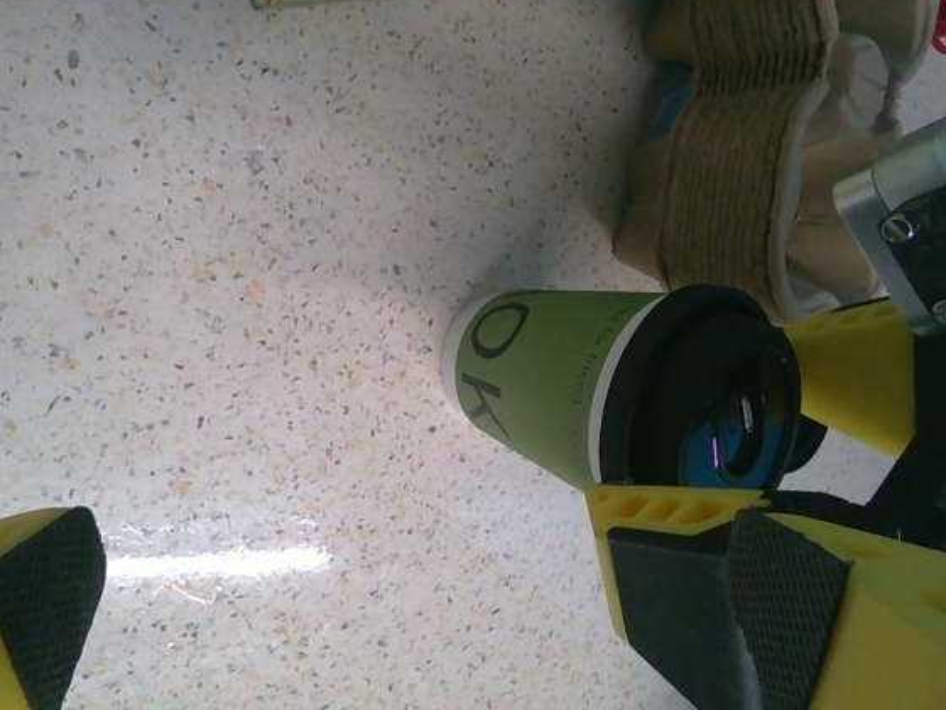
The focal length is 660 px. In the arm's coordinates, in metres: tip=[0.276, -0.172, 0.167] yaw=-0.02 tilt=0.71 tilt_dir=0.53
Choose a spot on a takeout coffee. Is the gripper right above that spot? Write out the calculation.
Takeout coffee: at (532, 381)
Going straight down, the gripper lands at: (142, 357)
Gap right in the picture ≈ 0.113 m
Gap up in the picture ≈ -0.010 m
Picture right, in the arm's axes = (cos(yaw), sin(yaw)) = (cos(-0.02), sin(-0.02)) = (1.000, -0.020)
Picture up, in the arm's axes = (-sin(yaw), cos(yaw)) = (0.020, 1.000)
Move = gap right × picture right + gap up × picture up = 0.113 × (1.000, -0.020) + (-0.010) × (0.020, 1.000) = (0.113, -0.012) m
Goal = tip + move = (0.276, -0.172) + (0.113, -0.012) = (0.389, -0.184) m
Distance to move = √(0.113² + (-0.012)²) = 0.114 m
Lined up (within 0.02 m)? 0.114 ≥ 0.02, so no
